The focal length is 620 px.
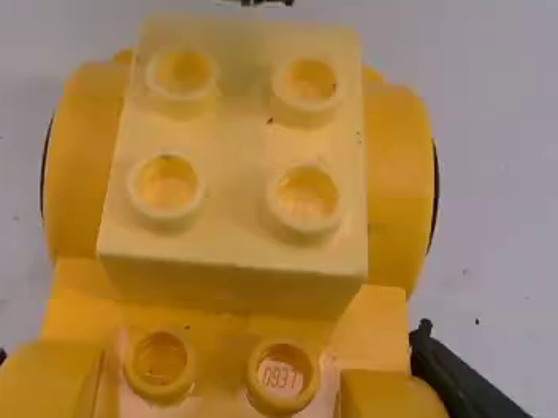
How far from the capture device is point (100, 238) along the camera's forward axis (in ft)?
0.233

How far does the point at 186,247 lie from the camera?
0.071 meters

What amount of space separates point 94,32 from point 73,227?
0.215ft

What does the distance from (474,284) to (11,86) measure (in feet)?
0.326

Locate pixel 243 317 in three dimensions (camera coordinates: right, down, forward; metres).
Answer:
(-0.005, 0.014, 0.083)

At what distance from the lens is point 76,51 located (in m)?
0.129

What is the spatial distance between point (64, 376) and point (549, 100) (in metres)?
0.113

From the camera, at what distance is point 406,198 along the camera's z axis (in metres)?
0.086

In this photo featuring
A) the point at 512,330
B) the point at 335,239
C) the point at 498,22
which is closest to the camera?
the point at 335,239

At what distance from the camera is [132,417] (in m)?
0.078

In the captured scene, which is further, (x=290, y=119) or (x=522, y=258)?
(x=522, y=258)

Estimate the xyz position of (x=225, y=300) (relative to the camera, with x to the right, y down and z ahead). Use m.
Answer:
(-0.007, 0.011, 0.079)

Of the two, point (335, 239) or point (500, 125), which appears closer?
point (335, 239)

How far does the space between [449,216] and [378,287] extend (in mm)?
40

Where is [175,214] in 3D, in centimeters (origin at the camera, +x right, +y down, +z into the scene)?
(-1.2, 0.1, 7.0)

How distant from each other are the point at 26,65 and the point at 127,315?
0.236ft

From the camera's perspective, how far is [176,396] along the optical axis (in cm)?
7.8

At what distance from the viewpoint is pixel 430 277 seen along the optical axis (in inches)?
4.62

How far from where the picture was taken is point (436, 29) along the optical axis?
14.3cm

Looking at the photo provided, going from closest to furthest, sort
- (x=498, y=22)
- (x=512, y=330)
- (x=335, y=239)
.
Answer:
1. (x=335, y=239)
2. (x=512, y=330)
3. (x=498, y=22)

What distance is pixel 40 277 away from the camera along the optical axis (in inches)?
4.26

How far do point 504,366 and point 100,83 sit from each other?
0.082 metres

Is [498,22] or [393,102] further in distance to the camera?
[498,22]
